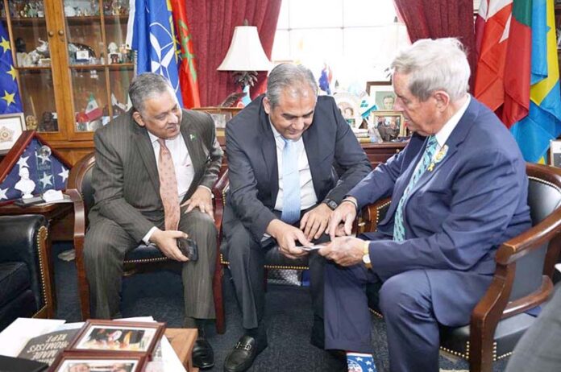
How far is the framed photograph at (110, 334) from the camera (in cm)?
128.6
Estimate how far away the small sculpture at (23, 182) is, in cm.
260.7
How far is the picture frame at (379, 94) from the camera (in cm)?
302.5
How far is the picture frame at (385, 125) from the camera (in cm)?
291.4
